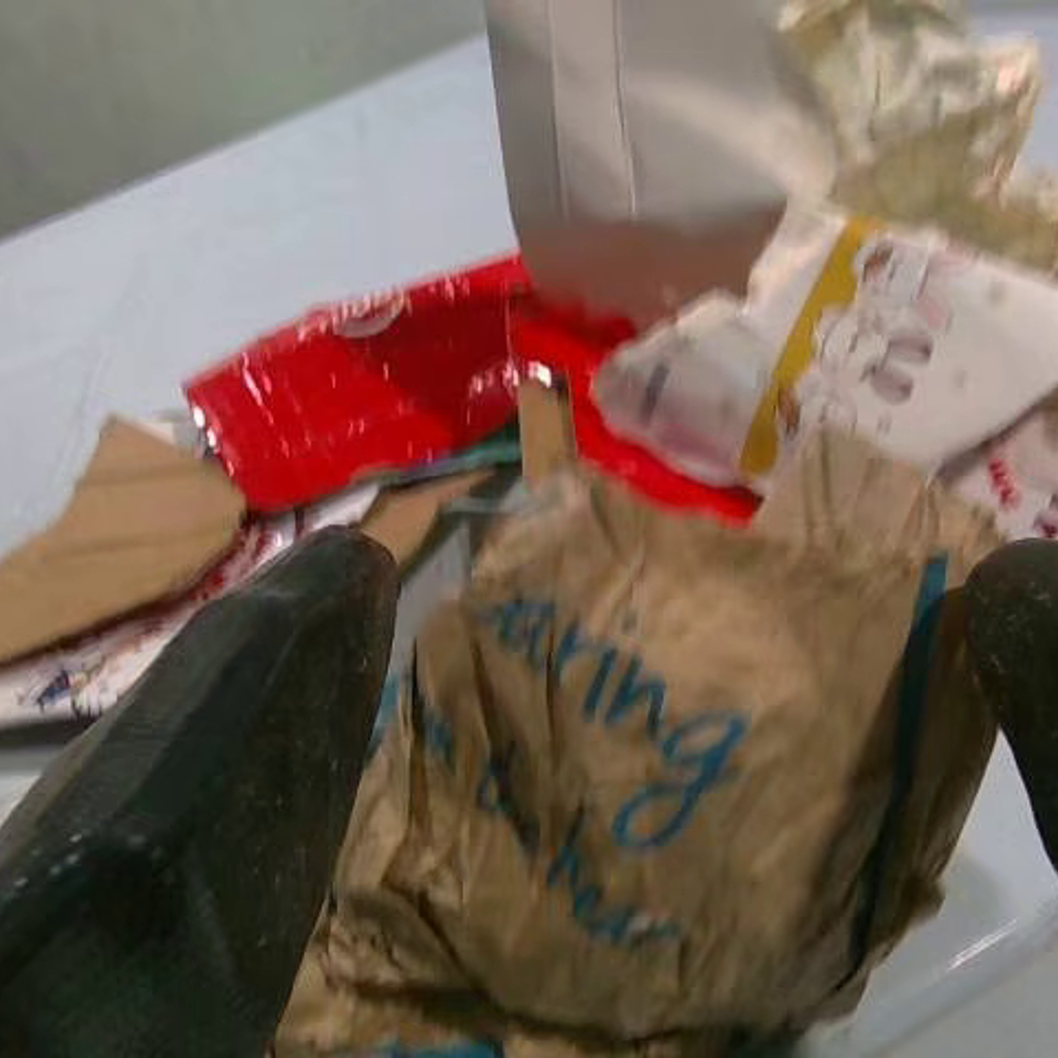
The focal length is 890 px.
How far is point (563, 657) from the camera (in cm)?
10.2
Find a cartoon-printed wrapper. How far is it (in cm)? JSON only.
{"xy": [891, 336], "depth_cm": 18.2}
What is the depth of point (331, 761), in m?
0.081
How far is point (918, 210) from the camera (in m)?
0.220
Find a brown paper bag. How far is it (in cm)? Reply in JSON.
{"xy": [666, 792], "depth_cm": 9.7}
